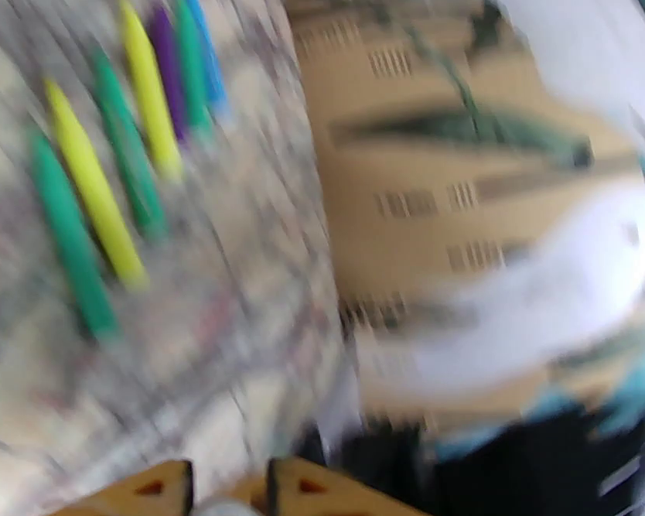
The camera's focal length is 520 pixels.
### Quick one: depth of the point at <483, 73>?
~60.7 cm

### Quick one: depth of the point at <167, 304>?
~33.0 cm

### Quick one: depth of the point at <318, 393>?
~61.7 cm

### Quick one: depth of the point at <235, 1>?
~44.3 cm

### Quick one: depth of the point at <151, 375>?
~30.9 cm

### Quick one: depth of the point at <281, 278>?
~51.8 cm

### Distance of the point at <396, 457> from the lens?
~19.3 cm

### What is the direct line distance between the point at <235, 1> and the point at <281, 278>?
~27.7 cm

